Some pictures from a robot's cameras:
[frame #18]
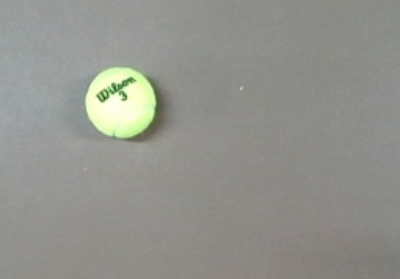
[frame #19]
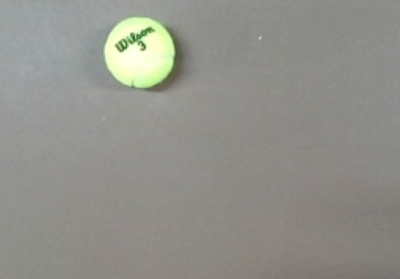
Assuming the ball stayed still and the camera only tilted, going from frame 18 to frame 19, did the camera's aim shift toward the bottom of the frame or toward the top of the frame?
Toward the bottom of the frame.
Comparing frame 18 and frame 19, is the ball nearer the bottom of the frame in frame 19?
No.
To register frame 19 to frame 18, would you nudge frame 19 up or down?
Down.
